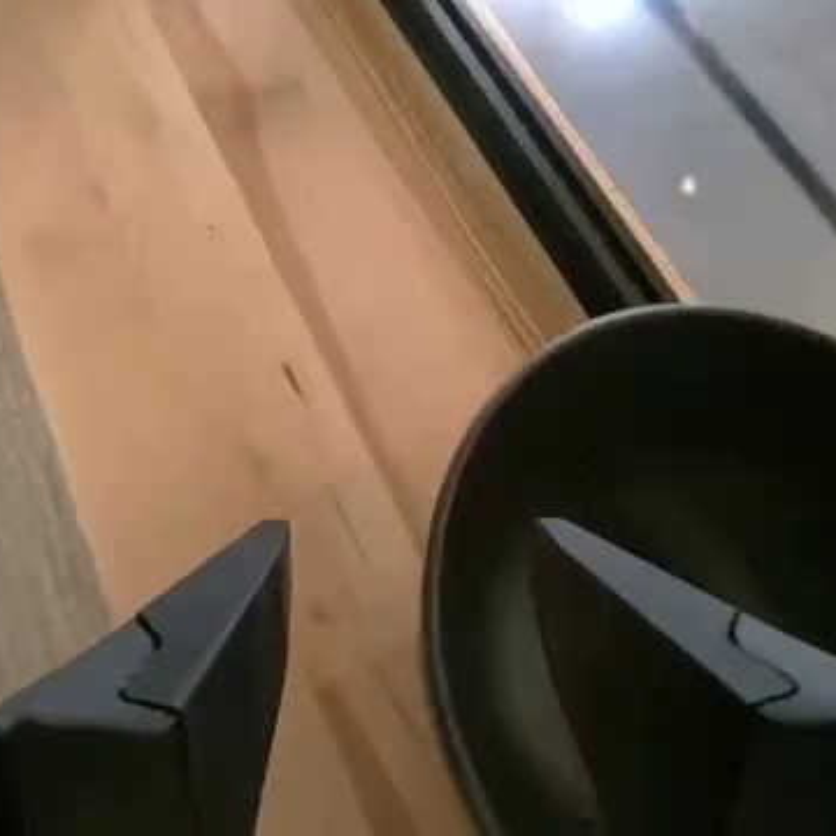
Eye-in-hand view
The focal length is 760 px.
[request] Which way in the onboard image, up or down, gets the tool pointing at the dark bowl near (x=755, y=558)?
[reply] Needs to go down.
[request] How much further along its pointing direction must the tool tip go to reach the level of the dark bowl near (x=755, y=558), in centimetres? No need to be exact.
[reply] About 8 cm along the axis.
[request] lateral delta fingertips to the dark bowl near (x=755, y=558)
In centimetres, please. No need to be exact.
[reply] Roughly 10 cm right for the dark bowl near (x=755, y=558).
